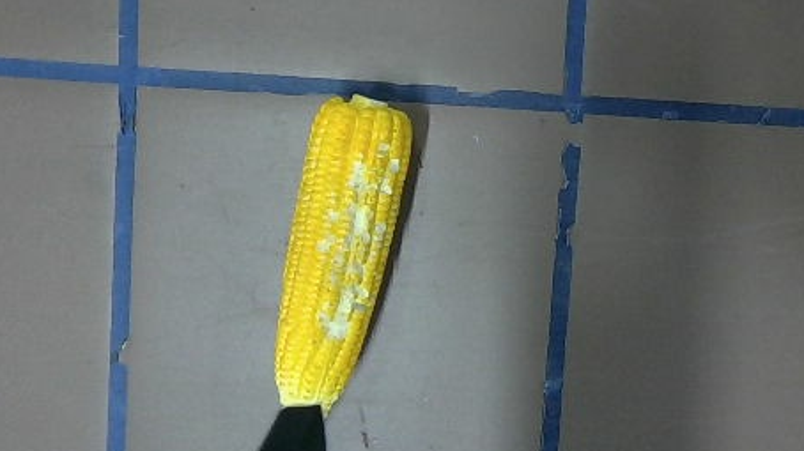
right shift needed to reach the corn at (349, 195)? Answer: no
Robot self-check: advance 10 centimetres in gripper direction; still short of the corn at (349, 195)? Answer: yes
